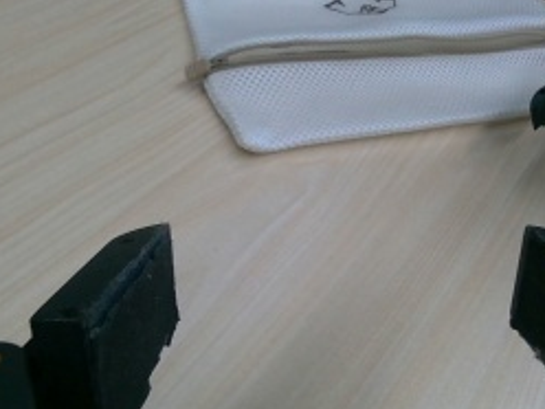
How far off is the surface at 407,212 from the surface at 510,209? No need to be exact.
About 63 mm.

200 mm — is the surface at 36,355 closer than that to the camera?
Yes.

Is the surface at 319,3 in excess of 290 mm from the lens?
Yes.

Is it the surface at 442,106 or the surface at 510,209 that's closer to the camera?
The surface at 510,209.

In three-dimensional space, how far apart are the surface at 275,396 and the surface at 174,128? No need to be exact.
About 164 mm.

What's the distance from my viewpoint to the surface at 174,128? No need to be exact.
About 284 mm.

